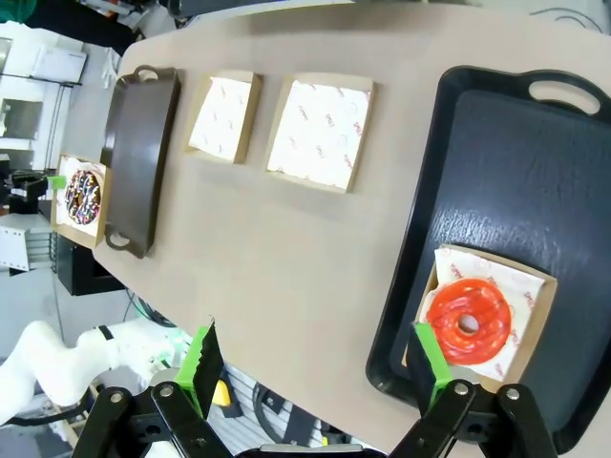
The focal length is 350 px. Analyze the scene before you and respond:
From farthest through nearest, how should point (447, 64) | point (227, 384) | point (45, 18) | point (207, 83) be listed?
point (45, 18), point (227, 384), point (207, 83), point (447, 64)

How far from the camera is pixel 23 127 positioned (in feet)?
9.100

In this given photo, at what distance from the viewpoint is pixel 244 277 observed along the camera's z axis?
53.2cm

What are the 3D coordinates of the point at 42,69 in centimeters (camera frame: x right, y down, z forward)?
(-281.3, -177.9, 259.9)

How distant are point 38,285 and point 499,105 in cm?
456.8

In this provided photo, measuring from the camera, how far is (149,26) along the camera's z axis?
2.134m

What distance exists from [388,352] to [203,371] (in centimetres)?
33.5

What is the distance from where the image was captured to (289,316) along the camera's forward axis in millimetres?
490

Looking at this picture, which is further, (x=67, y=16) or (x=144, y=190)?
(x=67, y=16)

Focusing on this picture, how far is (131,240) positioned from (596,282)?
0.823 meters

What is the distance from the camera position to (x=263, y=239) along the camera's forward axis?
0.509 meters

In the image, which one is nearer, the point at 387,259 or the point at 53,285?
the point at 387,259

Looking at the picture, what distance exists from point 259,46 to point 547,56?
0.423 metres

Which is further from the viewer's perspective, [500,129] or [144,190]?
[144,190]

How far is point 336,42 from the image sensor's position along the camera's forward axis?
1.407 feet

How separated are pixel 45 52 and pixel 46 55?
0.156ft

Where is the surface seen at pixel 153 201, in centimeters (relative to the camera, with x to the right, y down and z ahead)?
(-30.1, -6.7, 63.3)

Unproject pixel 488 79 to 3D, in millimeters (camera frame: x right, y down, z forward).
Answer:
(198, -170, 315)

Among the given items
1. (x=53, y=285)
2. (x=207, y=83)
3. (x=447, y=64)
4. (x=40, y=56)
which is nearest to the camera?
(x=447, y=64)

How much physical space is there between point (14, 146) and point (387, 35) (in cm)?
414.8

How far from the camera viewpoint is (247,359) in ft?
1.766

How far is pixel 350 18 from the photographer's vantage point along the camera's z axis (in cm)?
41.4

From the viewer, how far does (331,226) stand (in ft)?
1.467
